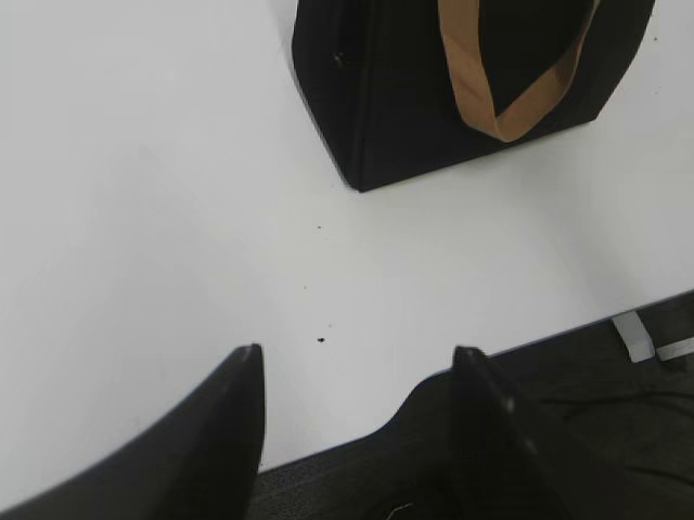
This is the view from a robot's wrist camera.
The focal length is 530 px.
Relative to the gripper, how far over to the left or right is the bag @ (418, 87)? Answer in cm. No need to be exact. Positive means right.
4
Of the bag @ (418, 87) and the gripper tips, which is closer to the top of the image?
The bag @ (418, 87).
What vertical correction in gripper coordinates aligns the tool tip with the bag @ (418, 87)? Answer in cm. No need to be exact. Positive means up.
4
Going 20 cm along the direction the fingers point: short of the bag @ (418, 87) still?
Yes.
